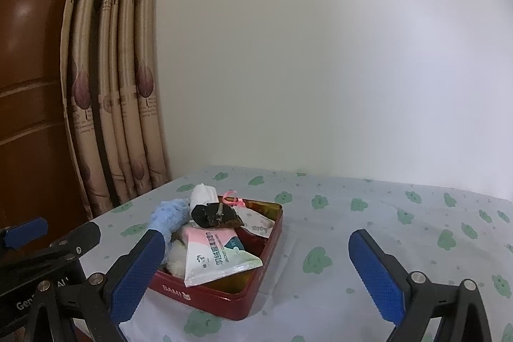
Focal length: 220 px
> How long is it, the dark pouch? Tell me briefly.
Along its longest axis, the dark pouch measures 6.5 cm.
> Report the point-to-point distance between the fluffy blue cloth located at (169, 215) and the wipes packet located at (217, 254). Use a full sentence.
The segment joining the fluffy blue cloth located at (169, 215) and the wipes packet located at (217, 254) has a length of 9.5 cm.
> Does the fluffy blue cloth or the wipes packet located at (217, 254) sit farther from the camera? Use a full sentence.
As for the fluffy blue cloth and the wipes packet located at (217, 254), the farther away is the fluffy blue cloth.
